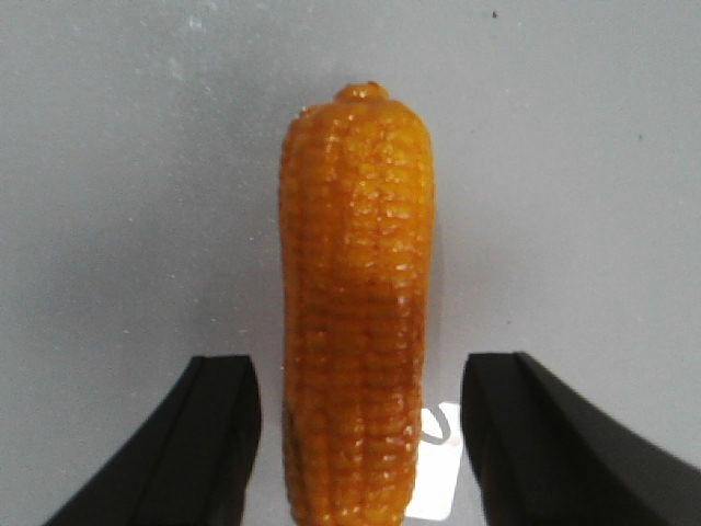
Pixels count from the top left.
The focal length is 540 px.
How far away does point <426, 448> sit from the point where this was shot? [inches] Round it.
approx. 7 in
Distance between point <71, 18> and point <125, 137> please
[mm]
approx. 42 mm
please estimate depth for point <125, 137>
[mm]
approx. 174 mm
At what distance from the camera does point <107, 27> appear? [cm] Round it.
approx. 17 cm
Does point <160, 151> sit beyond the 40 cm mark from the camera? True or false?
false
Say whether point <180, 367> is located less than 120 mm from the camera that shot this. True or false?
false
